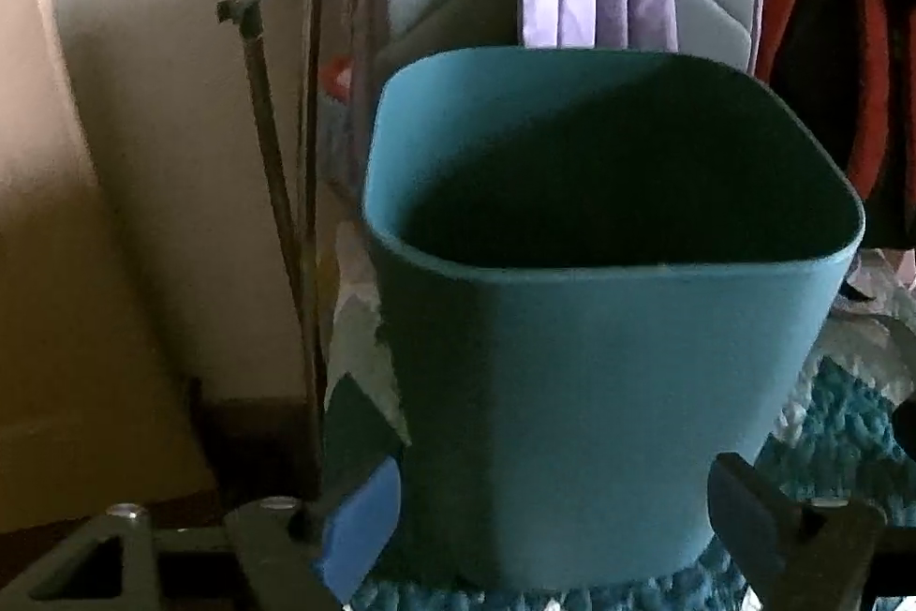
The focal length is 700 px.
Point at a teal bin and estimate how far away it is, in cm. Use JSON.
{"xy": [611, 246], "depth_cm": 51.4}
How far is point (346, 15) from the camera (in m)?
0.47
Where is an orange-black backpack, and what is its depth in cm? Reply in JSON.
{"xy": [871, 35], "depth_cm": 60.5}
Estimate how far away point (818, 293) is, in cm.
28.1
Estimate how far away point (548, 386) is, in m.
0.29
